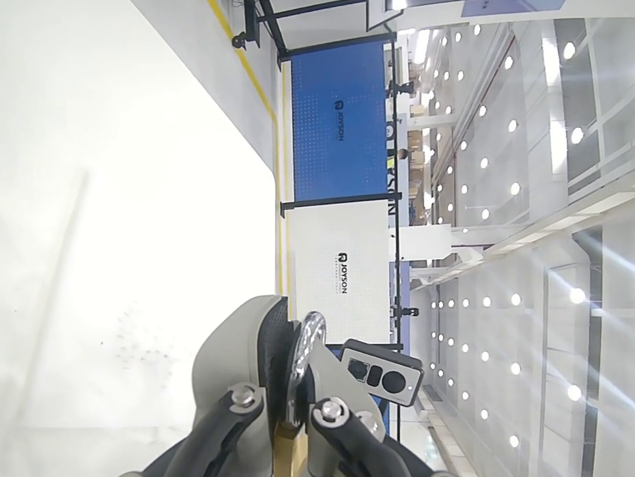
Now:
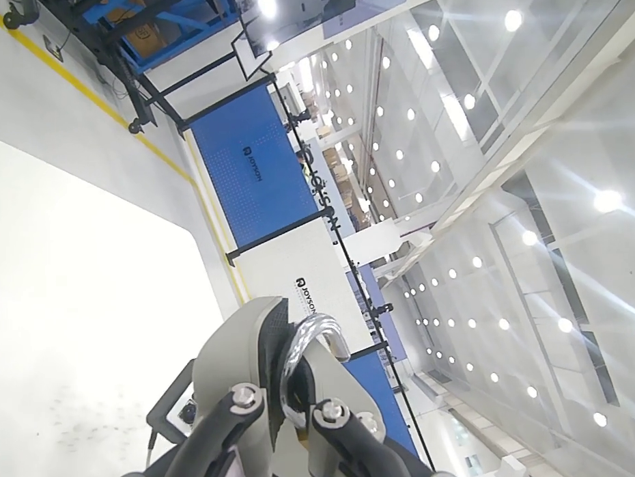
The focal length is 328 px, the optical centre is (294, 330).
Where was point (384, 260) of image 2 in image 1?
[425, 263]
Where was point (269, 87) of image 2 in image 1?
[385, 45]
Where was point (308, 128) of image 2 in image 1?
[404, 101]
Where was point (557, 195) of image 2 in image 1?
[623, 264]
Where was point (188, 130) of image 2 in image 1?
[288, 62]
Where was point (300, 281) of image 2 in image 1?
[342, 256]
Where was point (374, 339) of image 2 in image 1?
[391, 338]
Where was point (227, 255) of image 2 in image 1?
[281, 204]
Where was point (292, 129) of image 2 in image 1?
[391, 98]
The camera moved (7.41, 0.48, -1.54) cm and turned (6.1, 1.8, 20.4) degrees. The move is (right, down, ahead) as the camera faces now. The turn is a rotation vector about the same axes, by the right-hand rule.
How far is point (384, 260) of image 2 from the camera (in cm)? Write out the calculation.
Same point in image 1: (425, 263)
Lens distortion: small
Corrected for the turn = (425, 263) rotated by (-6.1, -1.8, -20.4) degrees = (386, 260)
Parallax in x = 386 - 384 = 2 px, too small to triangulate
Depth ≈ 668.2 cm
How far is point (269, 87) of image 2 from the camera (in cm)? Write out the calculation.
Same point in image 1: (385, 45)
Lens distortion: too large to triangulate
Depth ≈ 333.3 cm
